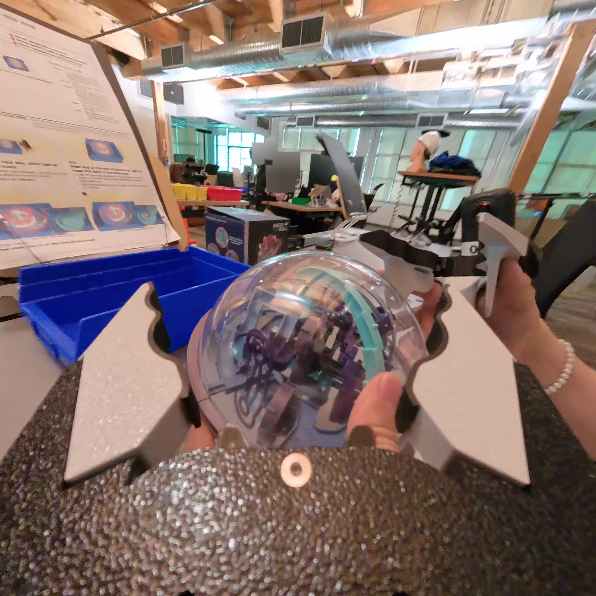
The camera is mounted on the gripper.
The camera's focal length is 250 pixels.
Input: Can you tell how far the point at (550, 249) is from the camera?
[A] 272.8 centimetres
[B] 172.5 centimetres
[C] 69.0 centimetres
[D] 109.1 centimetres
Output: [D] 109.1 centimetres
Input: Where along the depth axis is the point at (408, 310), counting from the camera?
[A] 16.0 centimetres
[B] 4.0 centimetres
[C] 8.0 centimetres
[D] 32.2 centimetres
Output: [A] 16.0 centimetres
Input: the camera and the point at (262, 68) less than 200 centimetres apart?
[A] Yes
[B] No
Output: [B] No
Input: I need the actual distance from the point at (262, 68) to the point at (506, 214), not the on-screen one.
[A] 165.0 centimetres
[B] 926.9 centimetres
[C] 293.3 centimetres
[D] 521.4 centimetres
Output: [D] 521.4 centimetres
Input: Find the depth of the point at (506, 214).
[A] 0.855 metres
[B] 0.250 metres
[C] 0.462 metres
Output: [B] 0.250 metres
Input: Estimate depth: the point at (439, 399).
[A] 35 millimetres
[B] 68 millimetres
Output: [B] 68 millimetres
